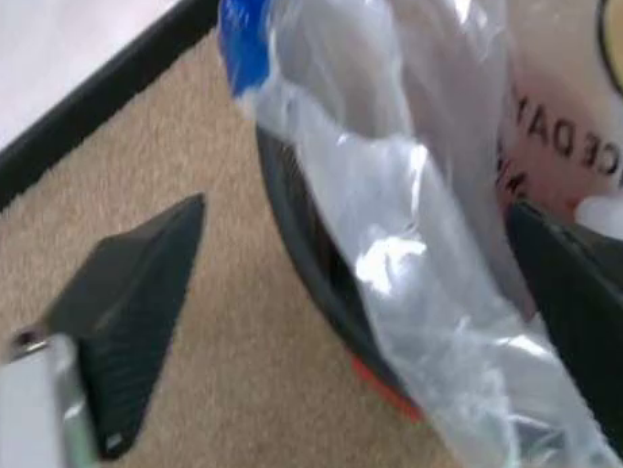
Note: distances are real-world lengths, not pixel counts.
range the spot at pixel (600, 353) to the spot at pixel (87, 11): 47cm
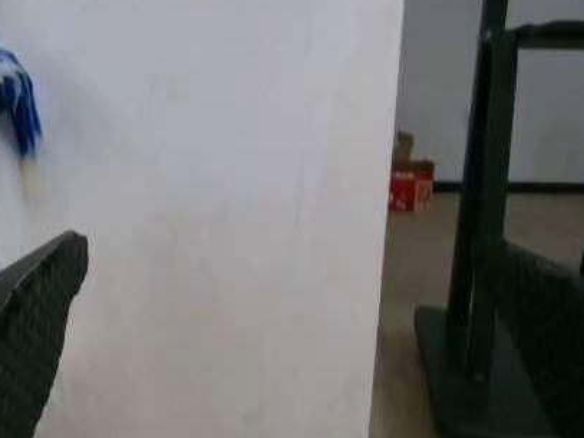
range the spot at pixel (336, 29) to the spot at pixel (251, 318): 30cm
